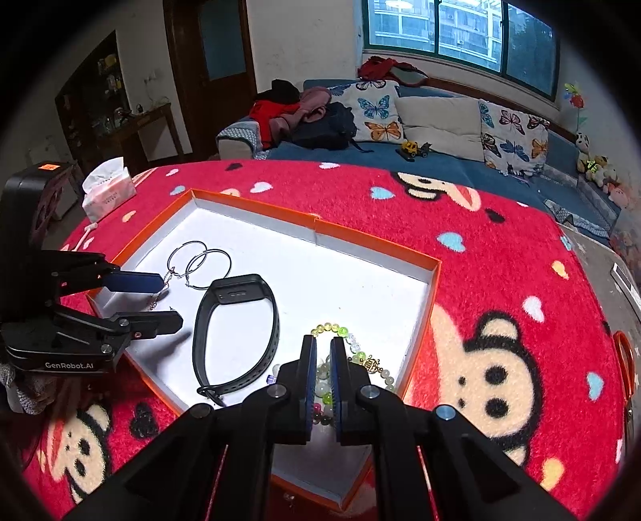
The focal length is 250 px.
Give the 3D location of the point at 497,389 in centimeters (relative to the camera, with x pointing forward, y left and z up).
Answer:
(13.7, -13.4, -8.5)

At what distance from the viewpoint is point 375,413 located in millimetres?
71

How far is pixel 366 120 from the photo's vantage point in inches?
50.47

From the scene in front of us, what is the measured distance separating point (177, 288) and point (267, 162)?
27.7 cm

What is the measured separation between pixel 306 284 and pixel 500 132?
5.679 feet

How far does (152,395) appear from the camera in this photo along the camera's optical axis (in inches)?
5.83

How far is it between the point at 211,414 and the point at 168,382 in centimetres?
12.8

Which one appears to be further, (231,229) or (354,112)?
(354,112)

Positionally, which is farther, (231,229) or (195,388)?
(231,229)

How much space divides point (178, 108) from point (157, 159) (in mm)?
754

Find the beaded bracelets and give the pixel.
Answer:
(341, 332)

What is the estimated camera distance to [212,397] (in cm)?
13.9

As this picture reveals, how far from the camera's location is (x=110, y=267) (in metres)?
0.153

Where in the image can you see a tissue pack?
(108, 188)

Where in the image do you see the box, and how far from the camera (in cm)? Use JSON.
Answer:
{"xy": [435, 276], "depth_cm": 18.3}

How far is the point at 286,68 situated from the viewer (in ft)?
4.532

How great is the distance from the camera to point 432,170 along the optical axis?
1.062 m

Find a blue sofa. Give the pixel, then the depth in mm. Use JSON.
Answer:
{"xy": [461, 168], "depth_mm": 1114}

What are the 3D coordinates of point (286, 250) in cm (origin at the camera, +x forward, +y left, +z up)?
(23.7, 3.4, 2.6)

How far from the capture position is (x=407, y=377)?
134mm

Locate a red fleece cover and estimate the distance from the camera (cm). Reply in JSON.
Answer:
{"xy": [501, 280], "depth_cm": 19.9}
